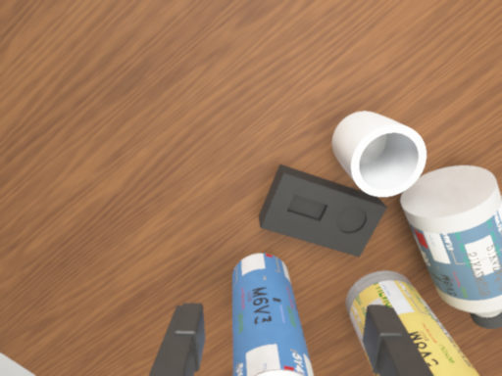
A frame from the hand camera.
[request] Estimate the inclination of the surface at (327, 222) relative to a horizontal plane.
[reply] approx. 0 degrees
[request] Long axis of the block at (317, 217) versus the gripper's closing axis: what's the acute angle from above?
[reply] approx. 21 degrees
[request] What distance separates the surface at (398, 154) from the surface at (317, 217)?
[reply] approx. 3.2 inches
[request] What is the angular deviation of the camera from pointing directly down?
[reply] approx. 23 degrees
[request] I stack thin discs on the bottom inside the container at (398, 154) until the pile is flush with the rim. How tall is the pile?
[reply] approx. 2.0 inches
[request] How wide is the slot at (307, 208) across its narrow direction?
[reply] approx. 0.6 inches
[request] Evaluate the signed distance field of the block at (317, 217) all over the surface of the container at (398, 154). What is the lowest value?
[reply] approx. 0.6 inches
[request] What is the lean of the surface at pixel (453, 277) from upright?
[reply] approx. 43 degrees
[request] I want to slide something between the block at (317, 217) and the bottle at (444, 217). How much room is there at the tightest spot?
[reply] approx. 0.4 inches
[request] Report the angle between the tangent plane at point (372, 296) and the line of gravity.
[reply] approx. 0 degrees
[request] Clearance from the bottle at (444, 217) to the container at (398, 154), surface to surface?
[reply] approx. 1.2 inches
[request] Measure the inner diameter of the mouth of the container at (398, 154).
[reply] approx. 1.6 inches
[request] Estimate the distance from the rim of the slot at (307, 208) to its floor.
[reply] approx. 0.2 inches
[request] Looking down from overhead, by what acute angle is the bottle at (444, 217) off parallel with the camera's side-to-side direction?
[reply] approx. 61 degrees
